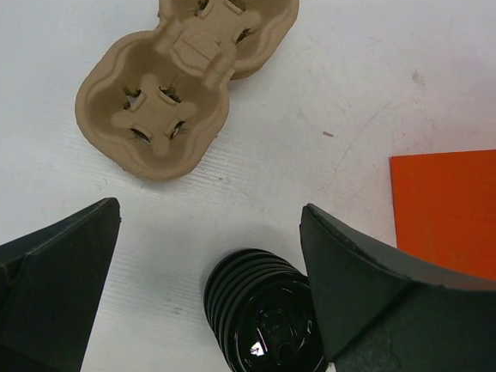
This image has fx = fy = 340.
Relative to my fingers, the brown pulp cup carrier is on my left.
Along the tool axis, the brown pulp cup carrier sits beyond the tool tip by 154 millimetres.
